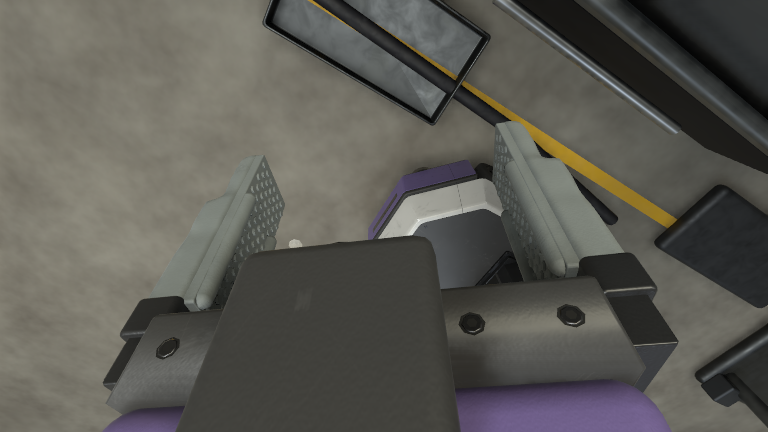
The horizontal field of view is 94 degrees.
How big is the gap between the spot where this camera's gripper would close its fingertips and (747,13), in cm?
54.8

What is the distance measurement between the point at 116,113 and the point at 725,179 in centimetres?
185.3

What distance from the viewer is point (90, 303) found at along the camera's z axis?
4.430 feet

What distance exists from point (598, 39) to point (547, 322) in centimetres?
76.1

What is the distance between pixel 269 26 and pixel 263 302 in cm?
97.8

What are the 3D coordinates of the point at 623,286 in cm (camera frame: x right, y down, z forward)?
(5.2, 1.5, 7.8)

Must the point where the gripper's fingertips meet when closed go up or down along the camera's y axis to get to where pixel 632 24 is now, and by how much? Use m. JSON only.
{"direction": "up", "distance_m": 0.234}

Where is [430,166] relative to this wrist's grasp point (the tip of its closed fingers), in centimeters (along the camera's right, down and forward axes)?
(14.4, -13.1, 95.5)

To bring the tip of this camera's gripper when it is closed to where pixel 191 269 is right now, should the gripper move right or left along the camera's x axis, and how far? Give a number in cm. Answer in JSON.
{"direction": "left", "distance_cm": 5.4}

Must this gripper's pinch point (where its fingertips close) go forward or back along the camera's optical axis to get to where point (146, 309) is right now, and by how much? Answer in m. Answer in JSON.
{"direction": "back", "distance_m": 0.063}

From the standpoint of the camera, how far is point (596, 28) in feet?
1.97

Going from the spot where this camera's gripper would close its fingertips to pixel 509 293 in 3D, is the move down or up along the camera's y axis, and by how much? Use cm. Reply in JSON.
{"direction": "down", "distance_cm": 3.6}

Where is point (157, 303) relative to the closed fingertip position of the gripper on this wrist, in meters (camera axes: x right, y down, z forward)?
(-0.058, 0.044, -0.062)

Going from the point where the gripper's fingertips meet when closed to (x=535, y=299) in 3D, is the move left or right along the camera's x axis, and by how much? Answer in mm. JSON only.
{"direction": "right", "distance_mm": 30}

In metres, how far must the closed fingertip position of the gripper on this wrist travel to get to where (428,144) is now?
0.95

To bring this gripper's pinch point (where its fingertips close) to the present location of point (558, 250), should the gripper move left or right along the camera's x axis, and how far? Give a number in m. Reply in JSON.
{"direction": "right", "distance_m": 0.045}

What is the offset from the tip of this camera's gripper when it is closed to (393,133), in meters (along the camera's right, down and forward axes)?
(0.029, -0.220, 0.901)

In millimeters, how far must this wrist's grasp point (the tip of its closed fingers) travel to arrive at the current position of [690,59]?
588

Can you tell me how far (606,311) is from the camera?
0.215ft

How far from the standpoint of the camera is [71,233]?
1.20m
